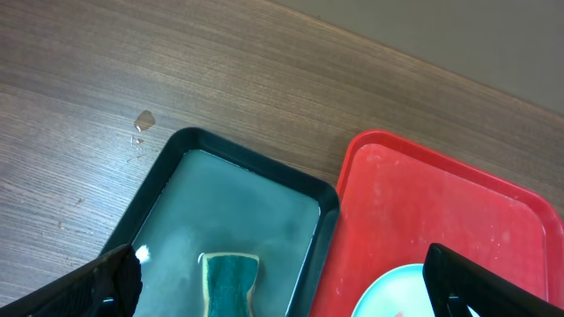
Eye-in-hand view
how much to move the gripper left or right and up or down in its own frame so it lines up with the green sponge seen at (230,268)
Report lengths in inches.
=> The gripper should go 1.9 inches to the left and 5.4 inches down.
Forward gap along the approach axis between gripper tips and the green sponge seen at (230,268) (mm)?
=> It's 124 millimetres.
